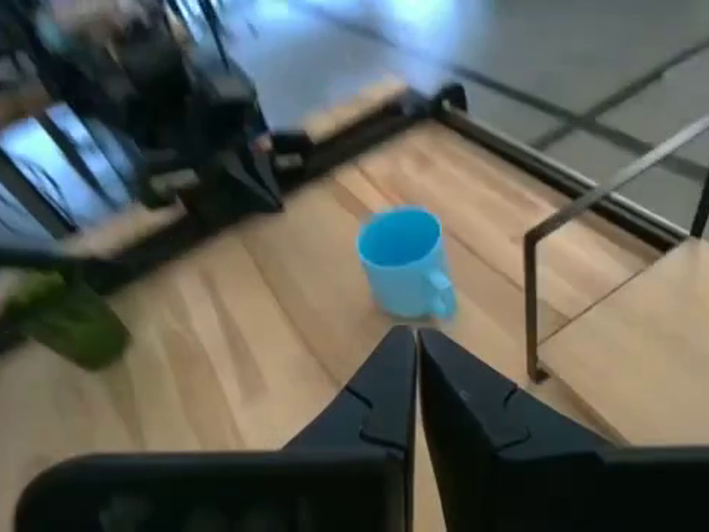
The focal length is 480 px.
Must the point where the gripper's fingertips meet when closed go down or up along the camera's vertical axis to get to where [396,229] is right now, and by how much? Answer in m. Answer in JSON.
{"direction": "up", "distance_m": 0.057}

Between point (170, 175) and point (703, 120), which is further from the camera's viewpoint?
point (170, 175)

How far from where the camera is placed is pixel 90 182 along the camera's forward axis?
2.28m

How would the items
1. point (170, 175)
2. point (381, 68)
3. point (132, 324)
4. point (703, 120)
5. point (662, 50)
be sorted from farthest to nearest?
point (381, 68)
point (662, 50)
point (132, 324)
point (170, 175)
point (703, 120)

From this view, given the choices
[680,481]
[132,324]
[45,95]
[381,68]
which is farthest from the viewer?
[381,68]

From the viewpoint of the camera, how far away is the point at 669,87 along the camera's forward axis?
2.04m

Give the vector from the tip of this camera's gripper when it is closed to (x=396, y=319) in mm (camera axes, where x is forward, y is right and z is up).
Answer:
(409, 30, -40)

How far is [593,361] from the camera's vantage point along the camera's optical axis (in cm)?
37.8

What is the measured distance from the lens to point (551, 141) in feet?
6.64

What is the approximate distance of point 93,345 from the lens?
563 mm

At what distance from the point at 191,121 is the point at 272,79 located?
3066mm

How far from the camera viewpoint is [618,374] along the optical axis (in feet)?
1.20

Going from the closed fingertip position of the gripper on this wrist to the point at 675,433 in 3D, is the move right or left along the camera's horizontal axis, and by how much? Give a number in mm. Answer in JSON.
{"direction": "right", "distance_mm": 211}

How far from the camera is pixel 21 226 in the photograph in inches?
71.73

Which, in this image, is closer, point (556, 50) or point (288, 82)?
point (556, 50)

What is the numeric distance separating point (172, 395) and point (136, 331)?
0.421ft

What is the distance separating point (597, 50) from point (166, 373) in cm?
269.2

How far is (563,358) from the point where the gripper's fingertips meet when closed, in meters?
0.32

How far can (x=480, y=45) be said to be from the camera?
9.296 feet

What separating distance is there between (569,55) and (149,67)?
2578 millimetres

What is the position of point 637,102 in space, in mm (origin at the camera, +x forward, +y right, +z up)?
(2040, 1249, 720)

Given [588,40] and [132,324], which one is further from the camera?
[588,40]

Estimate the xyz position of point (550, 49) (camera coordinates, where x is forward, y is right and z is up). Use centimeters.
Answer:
(257.7, 108.0, 119.2)

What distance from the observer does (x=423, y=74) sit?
276.0cm

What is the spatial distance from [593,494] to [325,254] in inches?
22.93

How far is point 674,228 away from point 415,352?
50.7 cm

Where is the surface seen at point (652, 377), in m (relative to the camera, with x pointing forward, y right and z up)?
(0.357, 0.230, -0.086)
